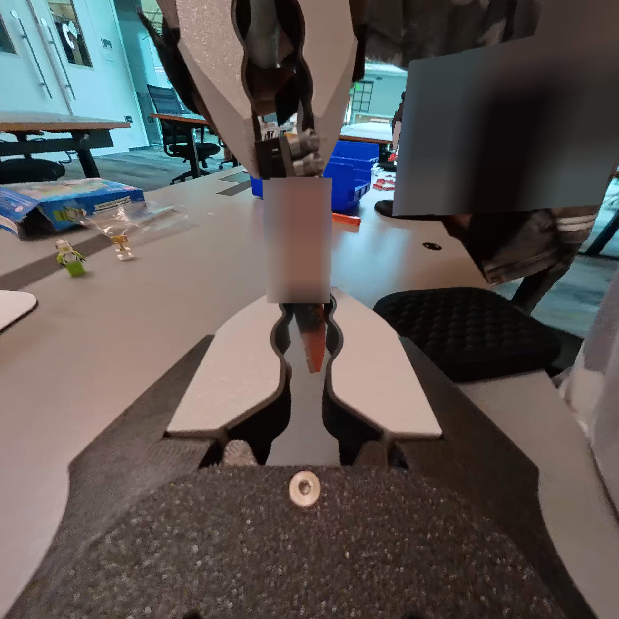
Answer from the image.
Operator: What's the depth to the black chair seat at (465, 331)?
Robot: around 26.1 cm
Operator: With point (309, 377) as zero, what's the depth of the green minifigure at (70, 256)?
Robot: around 8.6 cm
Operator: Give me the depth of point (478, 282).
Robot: around 38.9 cm
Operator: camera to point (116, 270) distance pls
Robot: around 34.1 cm
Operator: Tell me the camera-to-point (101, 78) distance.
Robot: around 434.8 cm
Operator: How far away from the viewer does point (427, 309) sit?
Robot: around 29.0 cm
